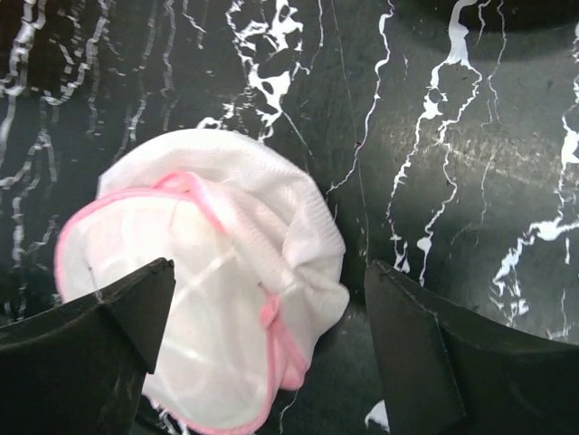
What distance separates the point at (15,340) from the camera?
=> 2.8 in
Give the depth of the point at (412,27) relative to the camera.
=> 8.0 in
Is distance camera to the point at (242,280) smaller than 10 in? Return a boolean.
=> true
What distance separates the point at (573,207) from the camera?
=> 7.1 in
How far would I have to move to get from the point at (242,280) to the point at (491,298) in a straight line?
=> 4.9 in
